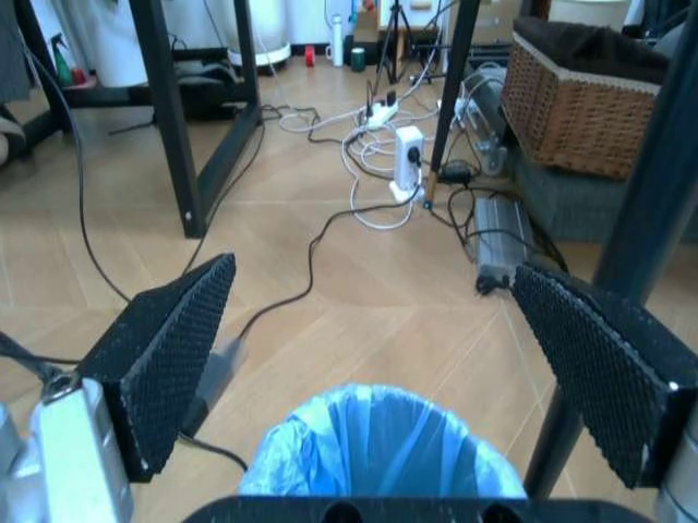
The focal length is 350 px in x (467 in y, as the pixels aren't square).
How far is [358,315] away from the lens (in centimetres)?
81.2

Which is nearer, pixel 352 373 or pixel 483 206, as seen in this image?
pixel 352 373

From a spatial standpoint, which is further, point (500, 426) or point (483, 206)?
point (483, 206)

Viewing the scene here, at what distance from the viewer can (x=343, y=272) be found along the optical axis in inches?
35.87

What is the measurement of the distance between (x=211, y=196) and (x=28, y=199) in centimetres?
69.3

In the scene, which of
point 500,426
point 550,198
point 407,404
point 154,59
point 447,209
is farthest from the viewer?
point 447,209

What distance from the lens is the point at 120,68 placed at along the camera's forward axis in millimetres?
2056

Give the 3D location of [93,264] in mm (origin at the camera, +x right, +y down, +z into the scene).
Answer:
(-708, 3, 968)

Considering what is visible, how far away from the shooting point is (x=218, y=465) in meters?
0.593

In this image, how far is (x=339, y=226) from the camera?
105.3 cm

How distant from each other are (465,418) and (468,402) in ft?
0.100

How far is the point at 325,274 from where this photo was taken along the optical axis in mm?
913

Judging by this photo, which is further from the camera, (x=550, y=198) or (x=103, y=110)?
(x=103, y=110)

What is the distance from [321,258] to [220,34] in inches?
76.19

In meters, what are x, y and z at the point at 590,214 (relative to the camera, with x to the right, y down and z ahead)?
(0.646, -0.097, 0.940)

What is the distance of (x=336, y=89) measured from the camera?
76.70 inches

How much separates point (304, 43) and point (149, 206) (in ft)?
5.498

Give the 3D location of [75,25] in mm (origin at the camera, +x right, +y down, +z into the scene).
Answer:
(-1602, -1042, 2050)

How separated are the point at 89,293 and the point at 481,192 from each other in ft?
3.769

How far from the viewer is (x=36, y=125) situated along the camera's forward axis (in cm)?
149.6

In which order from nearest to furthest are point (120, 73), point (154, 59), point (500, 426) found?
point (500, 426)
point (154, 59)
point (120, 73)

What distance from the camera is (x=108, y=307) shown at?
0.849m

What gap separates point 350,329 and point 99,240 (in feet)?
2.651
